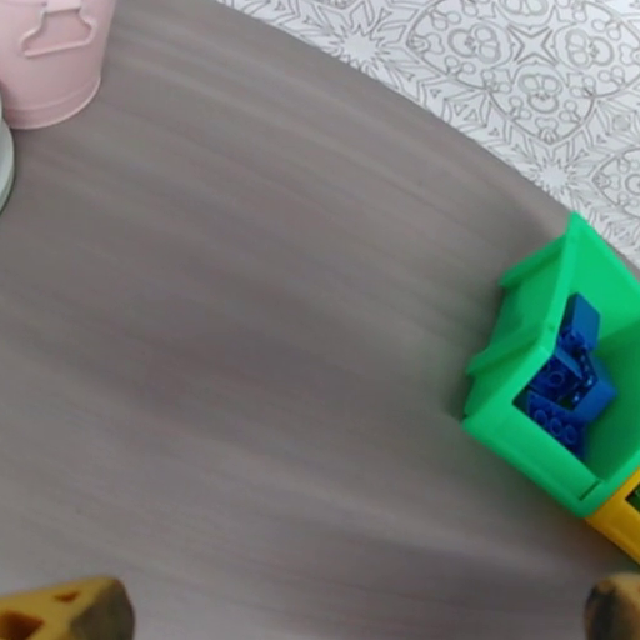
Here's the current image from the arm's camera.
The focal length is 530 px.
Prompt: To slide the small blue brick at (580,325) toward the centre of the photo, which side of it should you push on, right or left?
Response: right

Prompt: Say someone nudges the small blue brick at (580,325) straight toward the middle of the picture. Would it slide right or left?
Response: left

